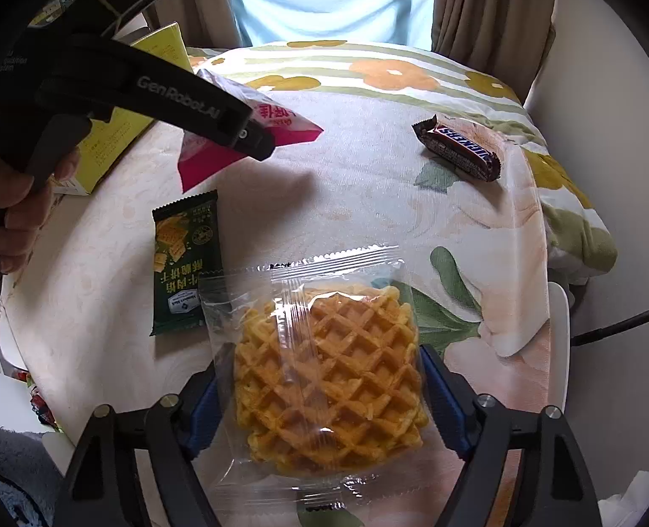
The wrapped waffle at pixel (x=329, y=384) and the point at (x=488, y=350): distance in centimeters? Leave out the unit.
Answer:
8.8
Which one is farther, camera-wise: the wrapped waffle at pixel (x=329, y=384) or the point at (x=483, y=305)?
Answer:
point at (x=483, y=305)
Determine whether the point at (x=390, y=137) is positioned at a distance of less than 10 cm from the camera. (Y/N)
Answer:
N
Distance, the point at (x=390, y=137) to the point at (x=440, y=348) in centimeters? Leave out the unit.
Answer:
16.8
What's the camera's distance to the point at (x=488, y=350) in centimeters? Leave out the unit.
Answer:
11.1
